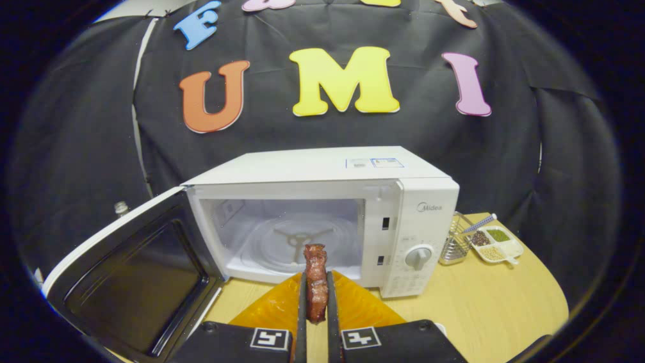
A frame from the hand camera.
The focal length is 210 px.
farther from camera: the food at <315, 282> or pixel <195, 267>?
Pixel <195, 267>.

How far from the camera would you say pixel <380, 76> is?
60.3 cm.

For the log: distance between the food at <315, 282> and pixel <195, 267>?
29.1 cm.

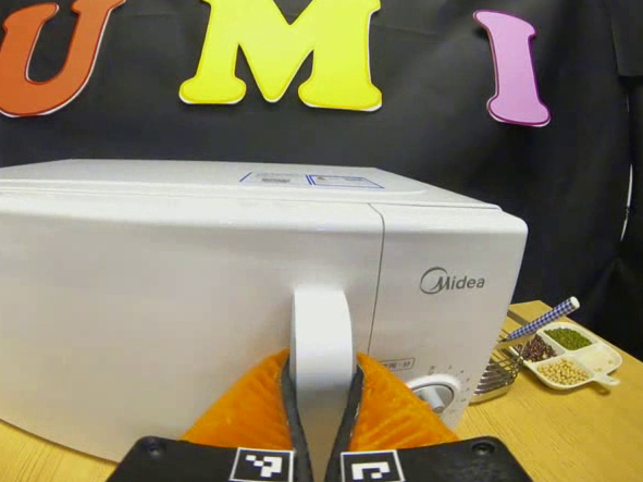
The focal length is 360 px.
farther from camera: pixel <440, 382> or the white microwave at <127, 294>?
Pixel <440, 382>.

How far from the camera would you say pixel <70, 300> is?
11.6 cm.

For the log: distance between pixel <358, 383> and the white microwave at <127, 294>?
9.3 cm.

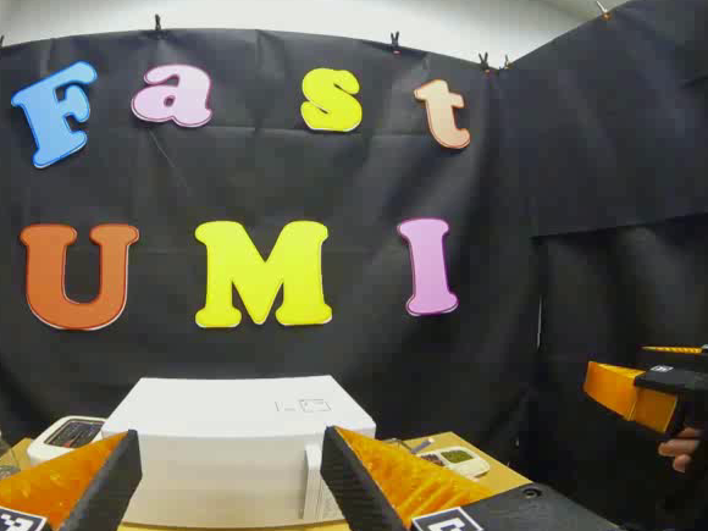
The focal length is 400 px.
farther from camera: the white appliance at <68, 436> or pixel <530, 458>?
Pixel <530, 458>.

How far from the camera would you say the white microwave oven at <233, 451> is?
46.0 cm.

For the log: distance between pixel <300, 372> and the white microwave oven at <233, 451>?
47.6 cm.

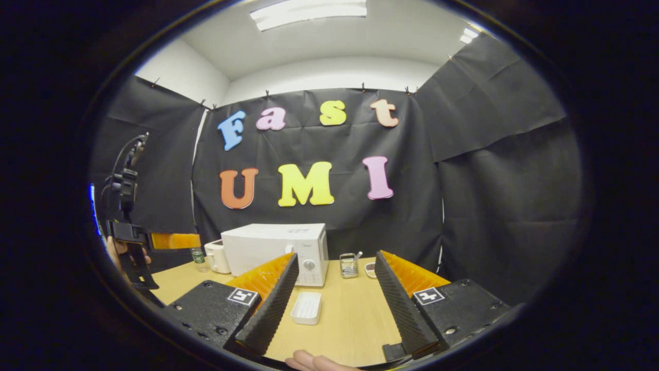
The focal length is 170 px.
farther from camera: pixel <359, 221> or the small white tray at <307, 308>?
Pixel <359, 221>.

How far from the camera would you say pixel <355, 155> is?
106.9 cm.

For the log: distance between the small white tray at <307, 308> and pixel <407, 259>?
87.2 cm.

